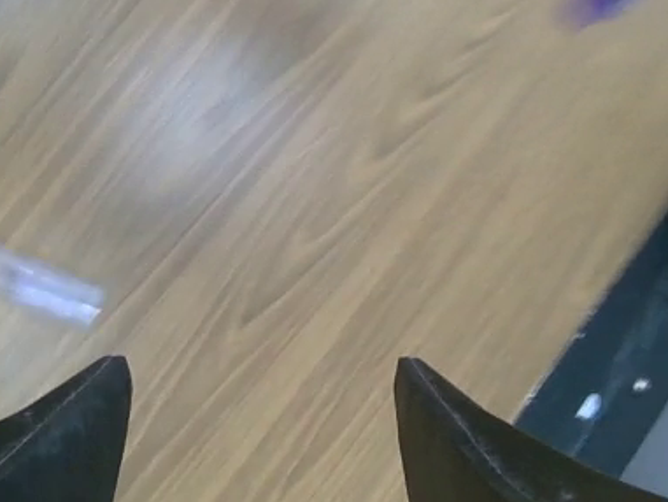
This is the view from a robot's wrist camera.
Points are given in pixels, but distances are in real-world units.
The estimated distance from pixel <218, 315> to pixel <319, 469> is 4 inches.
In the real scene, pixel <248, 234> and pixel <476, 281> are separated by 5 inches, point to point.
Between pixel <502, 215> and pixel <200, 432>, the lens is nearest to pixel <200, 432>.
Out of pixel <391, 355> and pixel <218, 315>, closest to the camera is pixel <218, 315>.
